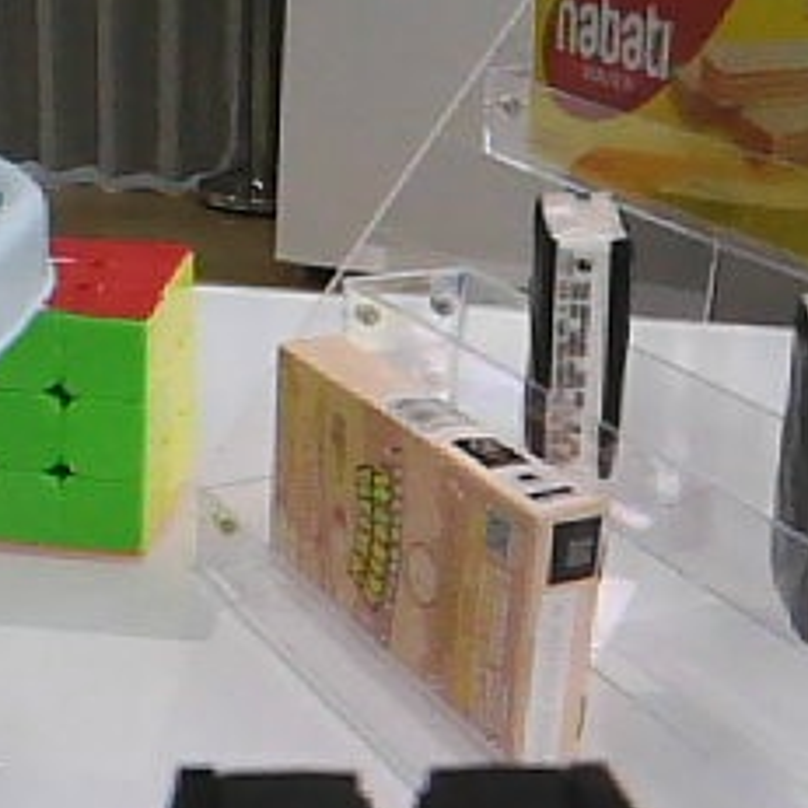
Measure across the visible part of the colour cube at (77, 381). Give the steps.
Physical span ~ 11.9 cm
Opposite edges: (62, 552), (90, 239)
Apparent span = sqrt((90 - 62)**2 + (552 - 239)**2) = 314 px
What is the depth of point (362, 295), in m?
0.602
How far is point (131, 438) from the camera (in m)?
0.592
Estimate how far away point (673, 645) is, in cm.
55.7
